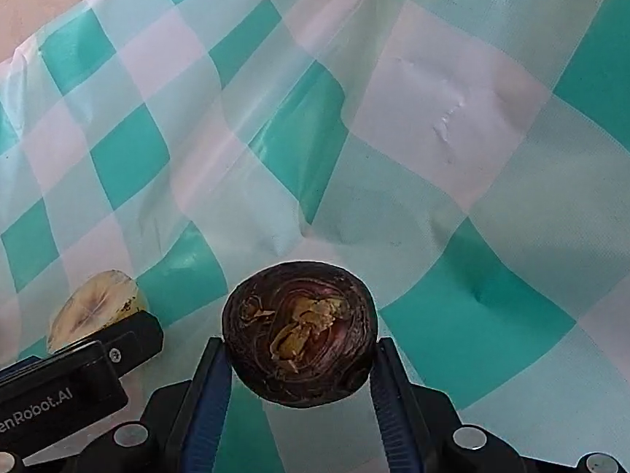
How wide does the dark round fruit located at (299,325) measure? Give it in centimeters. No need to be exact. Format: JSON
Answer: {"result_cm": 4}
